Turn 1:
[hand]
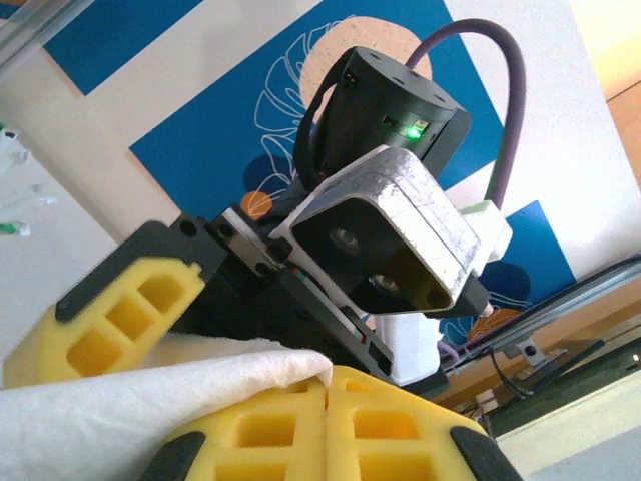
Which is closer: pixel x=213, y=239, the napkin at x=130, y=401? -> The napkin at x=130, y=401 is closer to the camera.
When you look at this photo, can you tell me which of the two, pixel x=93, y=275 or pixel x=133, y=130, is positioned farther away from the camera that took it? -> Pixel x=133, y=130 is farther.
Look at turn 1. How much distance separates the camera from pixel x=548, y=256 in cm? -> It's roughly 80.5 cm from the lens.
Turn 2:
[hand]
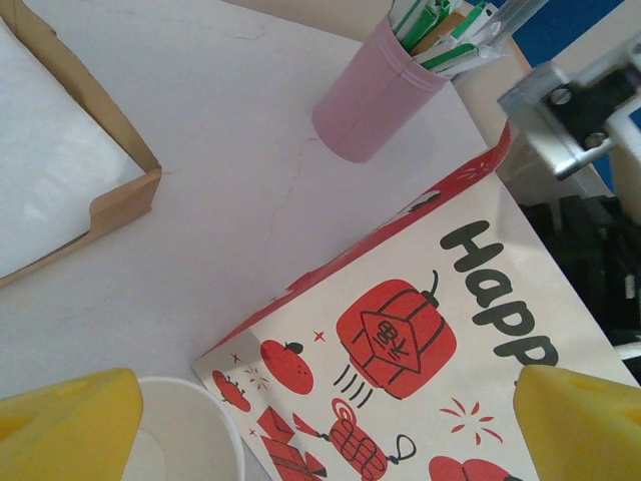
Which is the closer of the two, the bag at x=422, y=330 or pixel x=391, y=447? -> The bag at x=422, y=330 is closest.
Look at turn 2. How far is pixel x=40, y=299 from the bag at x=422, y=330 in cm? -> Somewhere around 26.0 cm.
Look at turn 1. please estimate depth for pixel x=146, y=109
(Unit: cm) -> 71.9 cm from the camera.
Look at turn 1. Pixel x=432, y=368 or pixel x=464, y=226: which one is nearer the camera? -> Should be pixel x=464, y=226.
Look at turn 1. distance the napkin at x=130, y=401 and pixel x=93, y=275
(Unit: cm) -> Estimated: 5.0 cm.
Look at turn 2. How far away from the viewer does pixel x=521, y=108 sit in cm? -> Around 14.4 cm.
